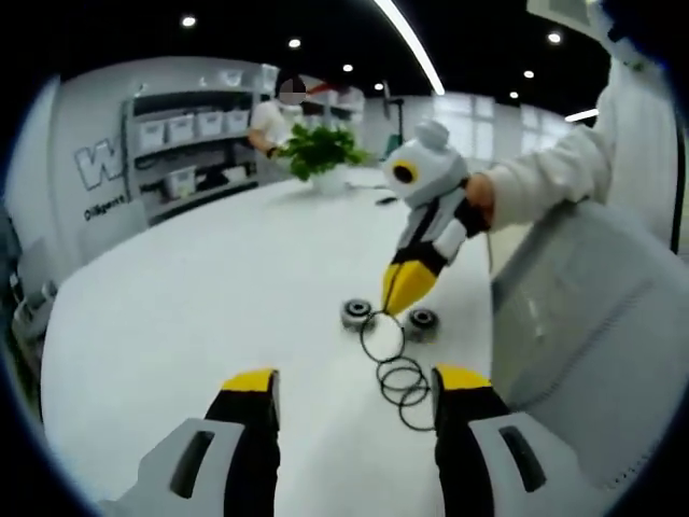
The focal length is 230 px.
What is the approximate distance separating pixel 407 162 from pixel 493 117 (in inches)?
203.49

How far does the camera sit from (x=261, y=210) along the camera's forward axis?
739mm

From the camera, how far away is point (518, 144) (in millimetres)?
3282

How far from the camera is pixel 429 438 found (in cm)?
13.5

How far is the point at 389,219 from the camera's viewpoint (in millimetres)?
602

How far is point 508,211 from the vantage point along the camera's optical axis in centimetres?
22.5

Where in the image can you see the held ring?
[382, 337]

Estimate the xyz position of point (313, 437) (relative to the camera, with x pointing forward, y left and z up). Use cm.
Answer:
(14.1, 3.0, -13.7)

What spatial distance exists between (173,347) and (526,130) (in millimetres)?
5555

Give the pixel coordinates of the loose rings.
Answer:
(404, 381)

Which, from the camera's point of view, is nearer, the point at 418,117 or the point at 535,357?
the point at 535,357

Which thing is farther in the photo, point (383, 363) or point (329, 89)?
point (329, 89)

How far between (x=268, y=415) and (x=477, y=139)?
17.075 ft

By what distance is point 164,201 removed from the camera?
175.5 centimetres

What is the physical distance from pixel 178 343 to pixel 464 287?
1.342 feet

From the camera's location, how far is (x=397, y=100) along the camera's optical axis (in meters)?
1.818

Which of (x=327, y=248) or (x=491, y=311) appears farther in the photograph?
(x=327, y=248)

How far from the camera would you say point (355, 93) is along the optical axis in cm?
369.8

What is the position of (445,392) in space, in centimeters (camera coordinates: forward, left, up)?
(7.7, -3.8, -5.2)
